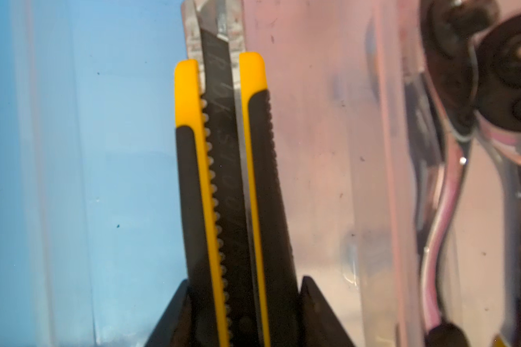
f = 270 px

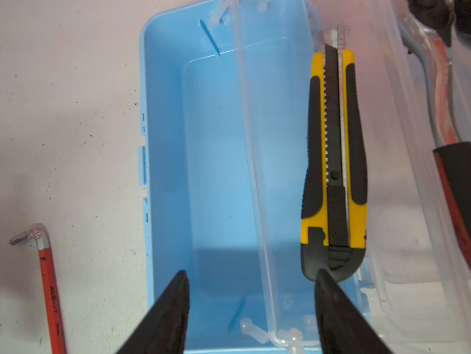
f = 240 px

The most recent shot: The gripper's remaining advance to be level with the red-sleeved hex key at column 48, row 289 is 120 mm.
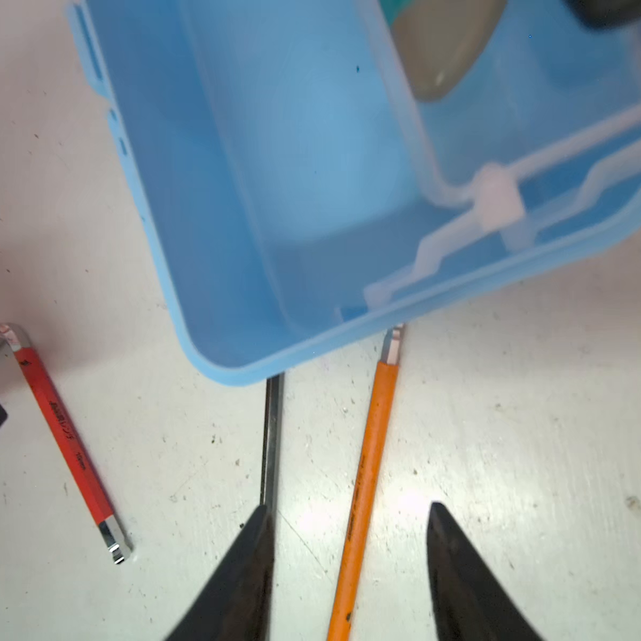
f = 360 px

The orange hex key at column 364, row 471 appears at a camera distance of 183 mm.
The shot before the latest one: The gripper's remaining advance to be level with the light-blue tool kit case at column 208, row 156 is 172 mm.
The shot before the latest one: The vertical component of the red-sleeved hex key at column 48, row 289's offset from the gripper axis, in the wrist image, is 177 mm down.
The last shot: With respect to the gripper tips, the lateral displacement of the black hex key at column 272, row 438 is 38 mm left.
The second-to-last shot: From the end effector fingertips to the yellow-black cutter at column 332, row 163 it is 89 mm.
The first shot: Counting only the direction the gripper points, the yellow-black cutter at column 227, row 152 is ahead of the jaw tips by 9 mm.
